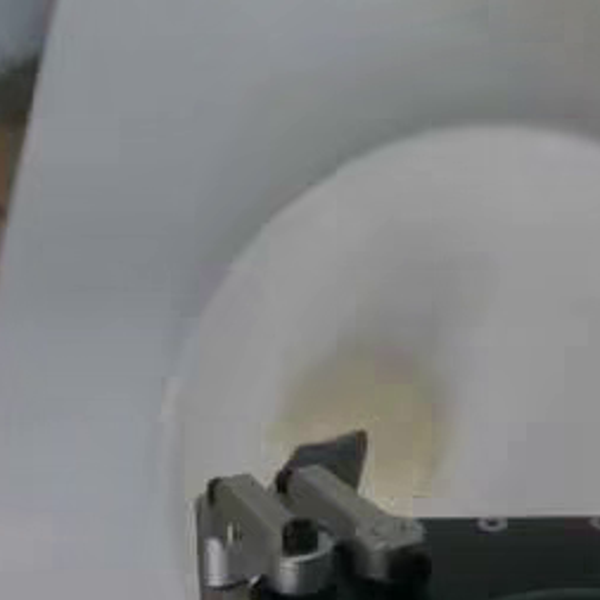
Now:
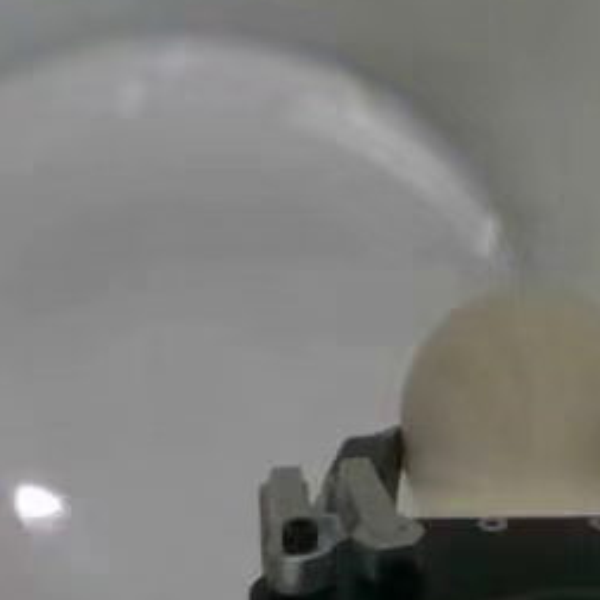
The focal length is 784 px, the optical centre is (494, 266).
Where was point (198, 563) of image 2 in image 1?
hidden
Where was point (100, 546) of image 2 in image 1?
hidden
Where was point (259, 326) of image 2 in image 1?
[567, 381]
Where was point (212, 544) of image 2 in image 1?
hidden
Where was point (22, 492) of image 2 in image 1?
hidden
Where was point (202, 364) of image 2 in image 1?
[510, 406]
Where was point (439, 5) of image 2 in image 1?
out of view
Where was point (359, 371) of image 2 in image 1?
out of view
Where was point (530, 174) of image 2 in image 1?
out of view
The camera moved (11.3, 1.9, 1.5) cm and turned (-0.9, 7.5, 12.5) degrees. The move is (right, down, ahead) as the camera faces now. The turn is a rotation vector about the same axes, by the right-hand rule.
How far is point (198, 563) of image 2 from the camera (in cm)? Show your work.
Same point in image 1: hidden, so can't triangulate
Depth ≈ 37.8 cm
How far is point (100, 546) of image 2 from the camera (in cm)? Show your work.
Same point in image 1: hidden, so can't triangulate
Depth ≈ 36.2 cm
